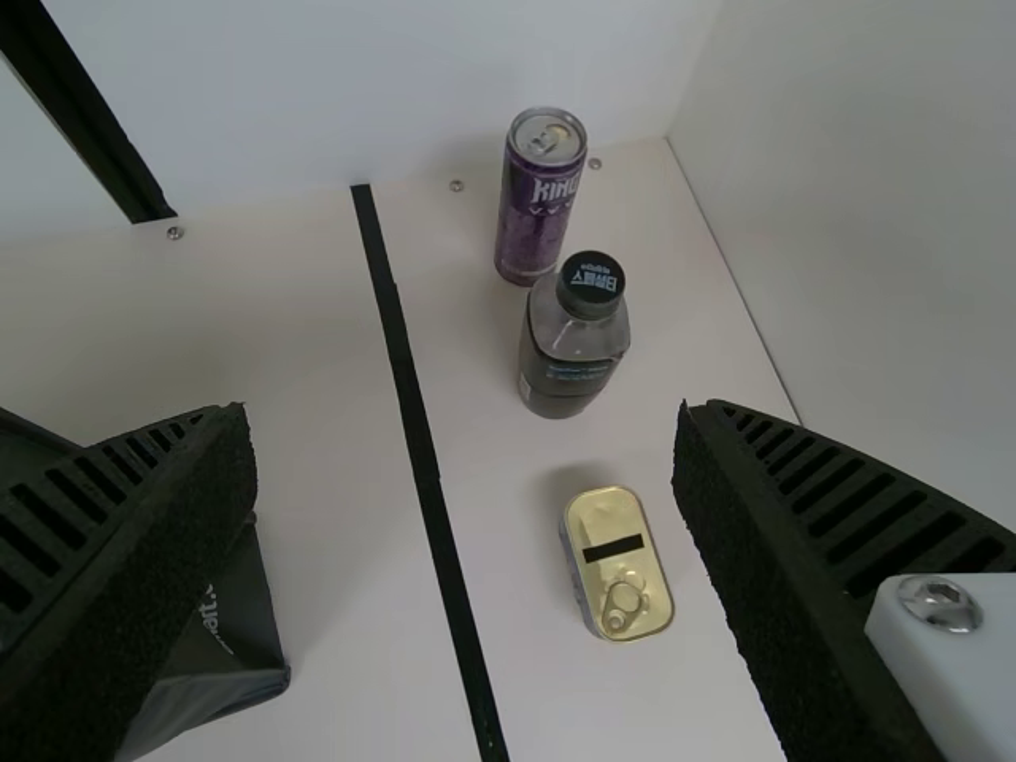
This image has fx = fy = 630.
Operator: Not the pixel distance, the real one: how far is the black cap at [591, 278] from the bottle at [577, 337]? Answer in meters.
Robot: Approx. 0.040 m.
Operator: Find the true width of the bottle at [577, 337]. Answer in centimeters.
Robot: Approx. 6.8 cm.
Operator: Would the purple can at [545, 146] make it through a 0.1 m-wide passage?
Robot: Yes.
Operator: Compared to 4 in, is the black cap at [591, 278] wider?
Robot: No.
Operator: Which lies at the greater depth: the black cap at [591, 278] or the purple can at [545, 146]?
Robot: The purple can.
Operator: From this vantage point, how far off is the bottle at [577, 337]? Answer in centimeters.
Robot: Approx. 39.0 cm.
